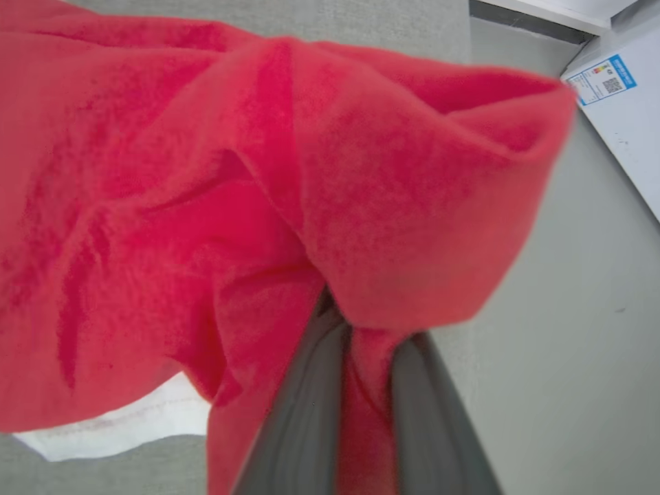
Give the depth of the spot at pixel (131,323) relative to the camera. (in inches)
That's 5.3 inches.
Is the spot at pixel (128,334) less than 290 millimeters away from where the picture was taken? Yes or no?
yes
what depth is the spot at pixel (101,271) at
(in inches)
About 5.2 inches from the camera.
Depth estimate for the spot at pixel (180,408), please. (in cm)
Around 16.1 centimeters.
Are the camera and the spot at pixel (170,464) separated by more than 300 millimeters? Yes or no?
no
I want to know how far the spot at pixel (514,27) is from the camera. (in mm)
Maybe 614 millimeters.
